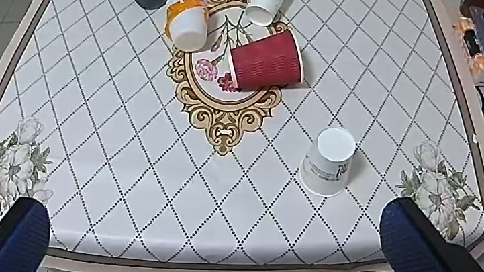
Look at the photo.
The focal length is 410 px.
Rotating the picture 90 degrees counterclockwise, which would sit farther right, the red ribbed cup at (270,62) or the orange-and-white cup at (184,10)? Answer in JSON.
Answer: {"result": "the red ribbed cup"}
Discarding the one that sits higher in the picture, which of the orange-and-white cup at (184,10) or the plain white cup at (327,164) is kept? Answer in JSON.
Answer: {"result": "the plain white cup"}
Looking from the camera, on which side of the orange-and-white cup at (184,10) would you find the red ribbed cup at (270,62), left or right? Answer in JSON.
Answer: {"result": "right"}
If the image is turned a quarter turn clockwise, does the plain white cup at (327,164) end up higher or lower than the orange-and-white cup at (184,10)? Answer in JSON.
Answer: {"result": "lower"}
